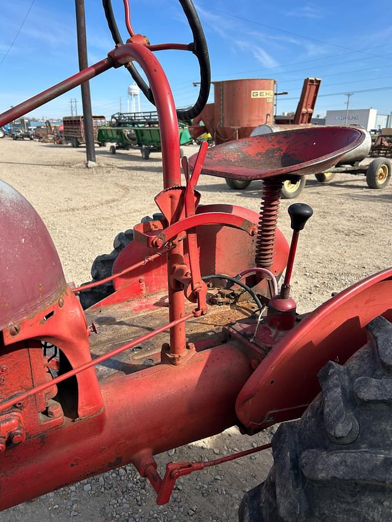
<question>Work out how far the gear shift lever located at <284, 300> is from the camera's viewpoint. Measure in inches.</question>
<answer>52.9 inches</answer>
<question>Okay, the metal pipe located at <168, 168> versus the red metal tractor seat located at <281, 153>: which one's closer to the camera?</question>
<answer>The metal pipe</answer>
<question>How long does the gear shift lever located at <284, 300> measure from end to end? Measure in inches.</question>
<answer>11.2 inches</answer>
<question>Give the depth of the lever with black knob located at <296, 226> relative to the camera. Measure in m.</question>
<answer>1.331 meters</answer>
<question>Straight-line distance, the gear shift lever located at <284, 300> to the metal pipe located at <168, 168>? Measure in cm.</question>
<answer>41.7 centimeters</answer>
